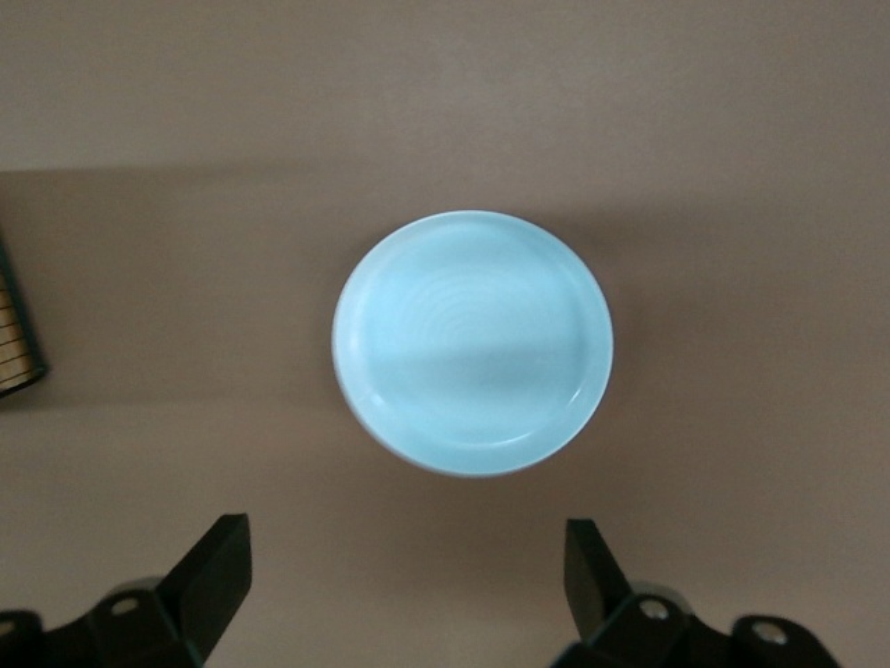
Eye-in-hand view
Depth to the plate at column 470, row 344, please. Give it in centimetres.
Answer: That's 36.2 cm.
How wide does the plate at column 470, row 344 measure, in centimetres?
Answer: Just about 18.3 cm.
